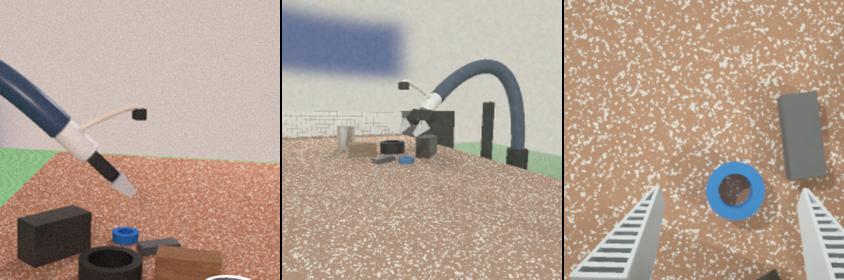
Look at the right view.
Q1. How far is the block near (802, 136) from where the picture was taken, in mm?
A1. Somewhere near 225 mm.

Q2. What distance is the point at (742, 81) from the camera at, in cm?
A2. I'd estimate 25.2 cm.

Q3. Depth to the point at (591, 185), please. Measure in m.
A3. 0.251 m or so.

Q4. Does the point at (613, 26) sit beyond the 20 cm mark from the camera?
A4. Yes

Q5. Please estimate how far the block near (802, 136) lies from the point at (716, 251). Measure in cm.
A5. Roughly 14.0 cm.

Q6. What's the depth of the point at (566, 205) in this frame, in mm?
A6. It's about 251 mm away.

